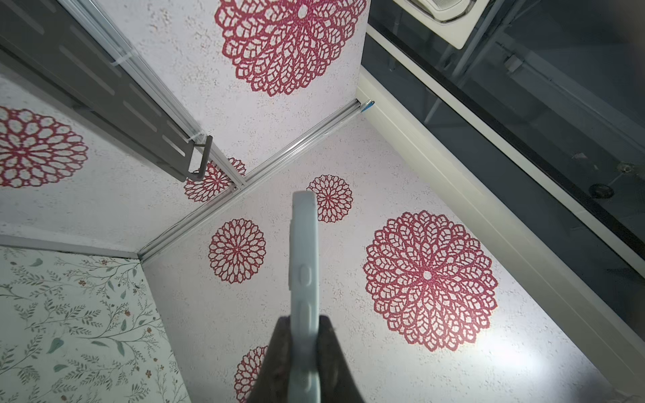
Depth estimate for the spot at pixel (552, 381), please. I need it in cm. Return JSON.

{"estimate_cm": 59.1}

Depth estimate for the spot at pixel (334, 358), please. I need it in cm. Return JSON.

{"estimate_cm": 6.8}

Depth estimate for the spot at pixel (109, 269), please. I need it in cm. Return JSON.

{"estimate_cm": 62.2}

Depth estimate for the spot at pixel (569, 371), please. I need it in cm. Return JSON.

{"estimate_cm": 59.4}

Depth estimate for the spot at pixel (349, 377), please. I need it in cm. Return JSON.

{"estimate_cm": 6.2}

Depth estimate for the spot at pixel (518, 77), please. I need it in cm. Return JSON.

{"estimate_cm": 174.6}

